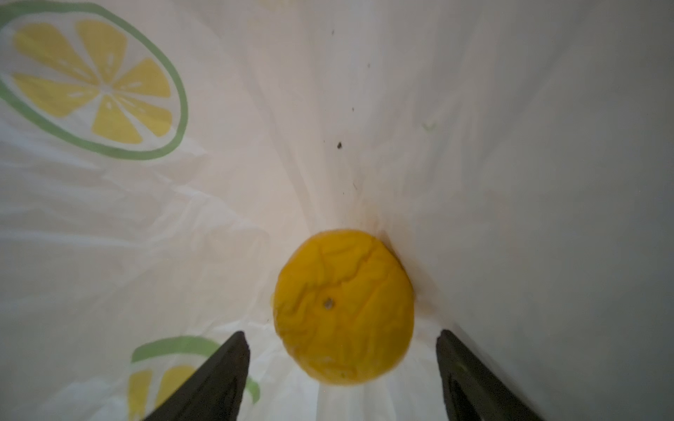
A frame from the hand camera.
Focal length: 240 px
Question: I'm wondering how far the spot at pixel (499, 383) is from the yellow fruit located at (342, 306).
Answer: 5.0 cm.

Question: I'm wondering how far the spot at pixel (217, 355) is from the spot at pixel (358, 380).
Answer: 4.9 cm.

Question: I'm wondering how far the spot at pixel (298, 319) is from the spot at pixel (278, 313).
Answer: 0.9 cm.

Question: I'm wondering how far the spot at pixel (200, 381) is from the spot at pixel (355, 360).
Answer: 4.8 cm.

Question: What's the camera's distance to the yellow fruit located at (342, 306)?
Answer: 8.7 cm.

